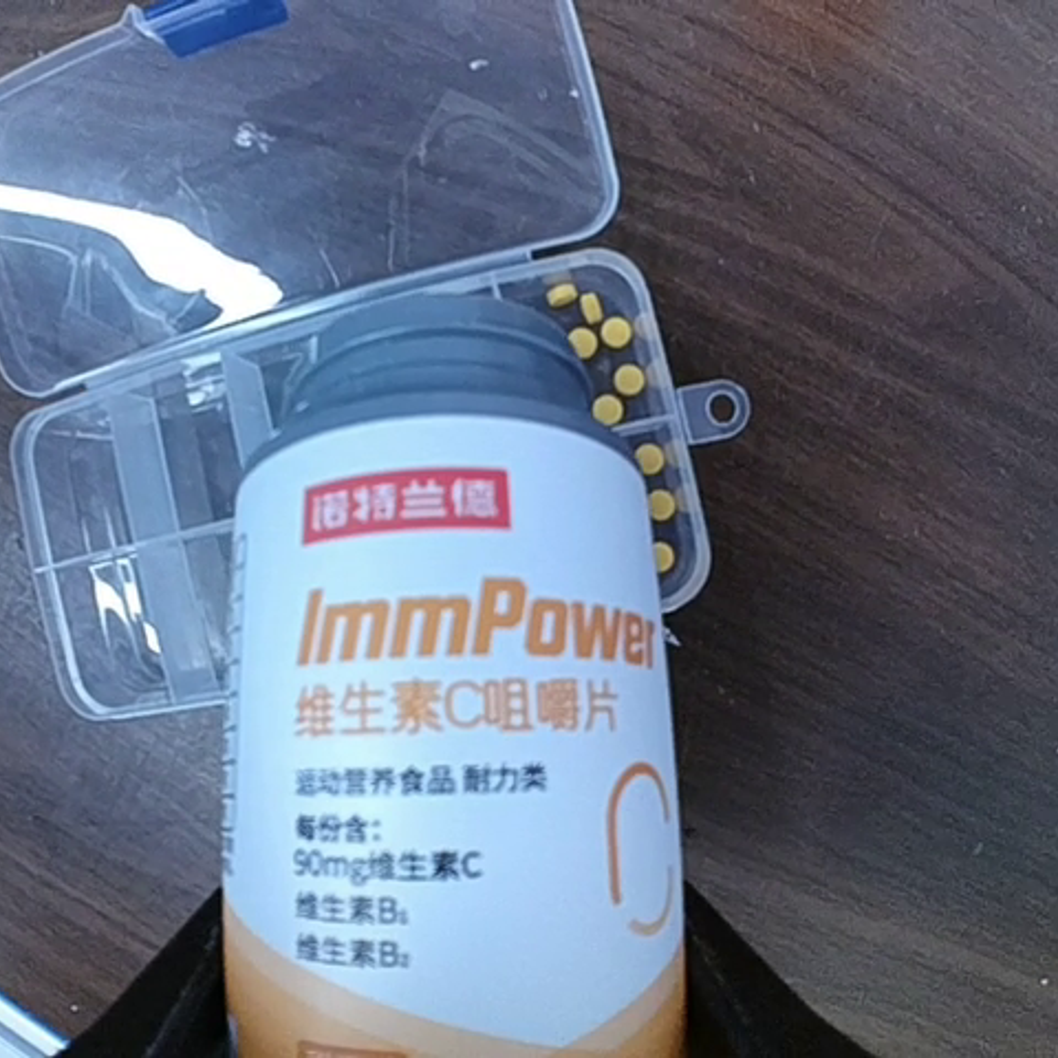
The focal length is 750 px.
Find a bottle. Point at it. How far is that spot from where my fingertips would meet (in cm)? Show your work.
Where the fingertips would meet: pixel (455, 923), depth ≈ 9.2 cm
Bottle: pixel (455, 838), depth ≈ 5.7 cm
Forward = object depth − fingertip depth = 5.7 − 9.2 = -3.5 cm
Right of the fingertips ≈ -0.1 cm
Down from the fingertips ≈ -2.9 cm
Total distance = √(forward² + right² + down²) = √((-3.5)² + (-0.1)² + (-2.9)²) = 4.5 cm
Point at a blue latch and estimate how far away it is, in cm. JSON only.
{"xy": [190, 27], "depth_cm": 11.4}
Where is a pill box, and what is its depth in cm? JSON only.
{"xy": [208, 177], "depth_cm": 14.7}
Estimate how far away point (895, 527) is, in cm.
13.5
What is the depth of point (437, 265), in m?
0.14
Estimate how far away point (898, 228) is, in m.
0.13
